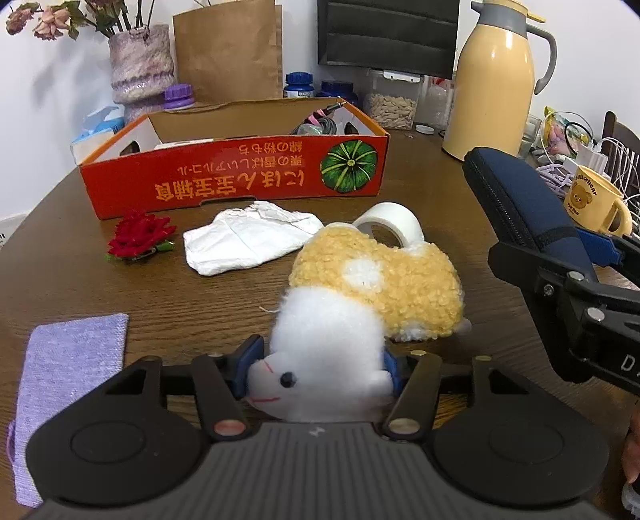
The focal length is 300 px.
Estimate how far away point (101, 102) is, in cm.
47.7
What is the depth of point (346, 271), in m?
0.14
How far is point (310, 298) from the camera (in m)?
0.13
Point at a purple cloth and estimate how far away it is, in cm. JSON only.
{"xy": [70, 358], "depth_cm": 14.2}
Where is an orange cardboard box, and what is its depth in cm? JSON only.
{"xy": [245, 152], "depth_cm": 25.5}
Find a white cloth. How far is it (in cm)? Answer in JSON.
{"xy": [241, 239], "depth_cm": 23.0}
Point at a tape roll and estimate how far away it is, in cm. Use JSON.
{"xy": [392, 215], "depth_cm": 18.7}
